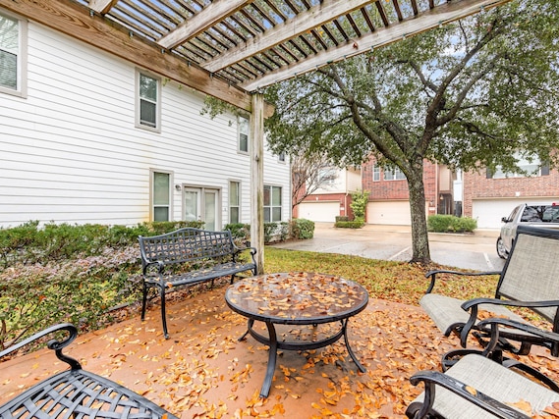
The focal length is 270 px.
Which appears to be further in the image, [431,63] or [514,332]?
[431,63]

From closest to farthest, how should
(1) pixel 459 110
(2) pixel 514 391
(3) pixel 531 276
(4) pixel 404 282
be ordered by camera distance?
(2) pixel 514 391, (3) pixel 531 276, (4) pixel 404 282, (1) pixel 459 110

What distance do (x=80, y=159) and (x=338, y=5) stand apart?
5832 mm

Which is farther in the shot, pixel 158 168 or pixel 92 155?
pixel 158 168

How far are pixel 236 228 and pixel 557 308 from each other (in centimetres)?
777

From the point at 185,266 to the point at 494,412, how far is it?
385 cm

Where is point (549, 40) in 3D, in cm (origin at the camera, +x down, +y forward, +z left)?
(-281, 441, -450)

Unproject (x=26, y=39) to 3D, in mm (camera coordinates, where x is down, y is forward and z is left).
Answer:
(-3146, 5039, 4689)

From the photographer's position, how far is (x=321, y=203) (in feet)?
72.9

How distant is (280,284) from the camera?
289 cm

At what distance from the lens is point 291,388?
2069mm

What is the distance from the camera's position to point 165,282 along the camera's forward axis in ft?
10.1

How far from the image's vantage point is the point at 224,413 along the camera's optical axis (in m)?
1.82

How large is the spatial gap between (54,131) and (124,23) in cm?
378

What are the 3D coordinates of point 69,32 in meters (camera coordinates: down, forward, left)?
(-1.70, 2.62, 2.02)

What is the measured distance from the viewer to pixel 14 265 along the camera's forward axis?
9.77 ft

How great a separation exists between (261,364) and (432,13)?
3.93 m

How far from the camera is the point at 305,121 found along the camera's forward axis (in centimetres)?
679

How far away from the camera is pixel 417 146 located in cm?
649

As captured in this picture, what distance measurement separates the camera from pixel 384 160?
8099mm

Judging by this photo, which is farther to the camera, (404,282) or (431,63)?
(431,63)

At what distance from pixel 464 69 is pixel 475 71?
217mm

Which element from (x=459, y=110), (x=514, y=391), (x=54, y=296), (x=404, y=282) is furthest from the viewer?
(x=459, y=110)
